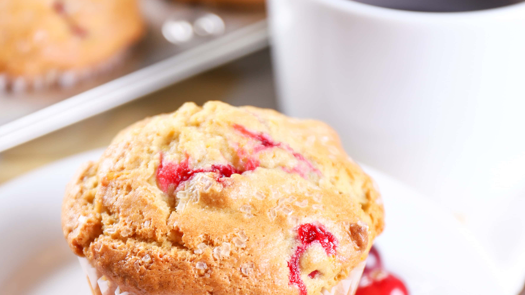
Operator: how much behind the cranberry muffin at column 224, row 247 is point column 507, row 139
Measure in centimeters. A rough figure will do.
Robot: 6 cm.
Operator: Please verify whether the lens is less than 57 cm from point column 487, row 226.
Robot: Yes.
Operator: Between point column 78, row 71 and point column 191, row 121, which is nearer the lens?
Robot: Point column 191, row 121.
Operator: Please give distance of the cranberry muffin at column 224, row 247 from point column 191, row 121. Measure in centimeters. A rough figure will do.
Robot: 4 cm.
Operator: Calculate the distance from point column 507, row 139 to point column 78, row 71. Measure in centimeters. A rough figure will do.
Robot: 14 cm.
